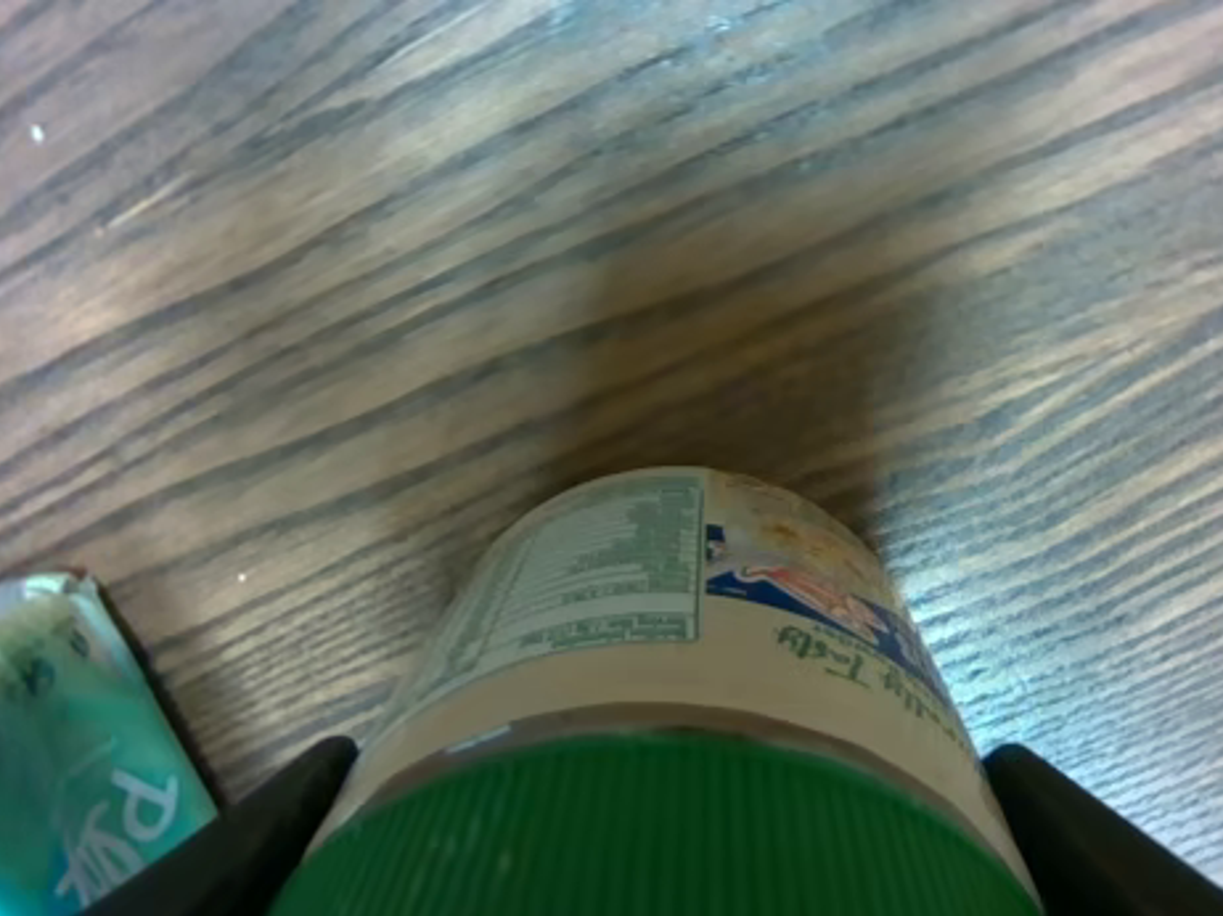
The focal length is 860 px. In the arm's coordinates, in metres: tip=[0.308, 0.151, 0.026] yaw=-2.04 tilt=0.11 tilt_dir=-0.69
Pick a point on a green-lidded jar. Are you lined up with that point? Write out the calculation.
Green-lidded jar: at (665, 771)
Where the gripper would land: (690, 638)
Error right in the picture ≈ -0.002 m
Error up in the picture ≈ 0.022 m, after correcting for the viewing angle (in raw pixels, the point is below the landing spot)
Picture right, in the arm's axes = (cos(yaw), sin(yaw)) = (cos(-2.04), sin(-2.04)) = (-0.452, -0.892)
Picture up, in the arm's axes = (-sin(yaw), cos(yaw)) = (0.892, -0.452)
Move = error right × picture right + error up × picture up = -0.002 × (-0.452, -0.892) + 0.022 × (0.892, -0.452) = (0.021, -0.008) m
New position = tip + move = (0.308, 0.151) + (0.021, -0.008) = (0.329, 0.143) m
Distance to move = √(0.021² + (-0.008)²) = 0.022 m
Lined up (within 0.02 m)? 0.022 ≥ 0.02, so no
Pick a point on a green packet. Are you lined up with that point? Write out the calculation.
Green packet: at (30, 790)
Where the gripper would land: (690, 638)
Error right in the picture ≈ -0.077 m
Error up in the picture ≈ -0.003 m
Picture right, in the arm's axes = (cos(yaw), sin(yaw)) = (cos(-2.04), sin(-2.04)) = (-0.452, -0.892)
Picture up, in the arm's axes = (-sin(yaw), cos(yaw)) = (0.892, -0.452)
Move = error right × picture right + error up × picture up = -0.077 × (-0.452, -0.892) + (-0.003) × (0.892, -0.452) = (0.032, 0.070) m
New position = tip + move = (0.308, 0.151) + (0.032, 0.070) = (0.340, 0.221) m
Distance to move = √(0.032² + 0.070²) = 0.077 m
Lined up (within 0.02 m)? 0.077 ≥ 0.02, so no
